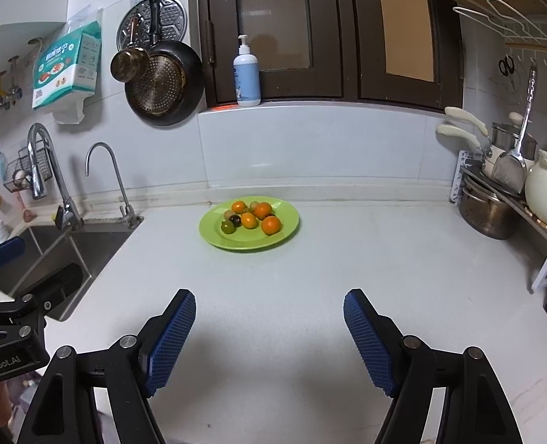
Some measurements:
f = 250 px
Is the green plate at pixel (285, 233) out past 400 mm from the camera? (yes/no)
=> Yes.
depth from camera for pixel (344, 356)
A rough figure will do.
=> 269 mm from the camera.
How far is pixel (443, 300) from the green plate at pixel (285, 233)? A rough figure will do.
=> It's about 329 mm.
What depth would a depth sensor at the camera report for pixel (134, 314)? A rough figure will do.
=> Somewhere near 335 mm.
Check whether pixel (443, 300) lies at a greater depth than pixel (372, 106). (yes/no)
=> No.
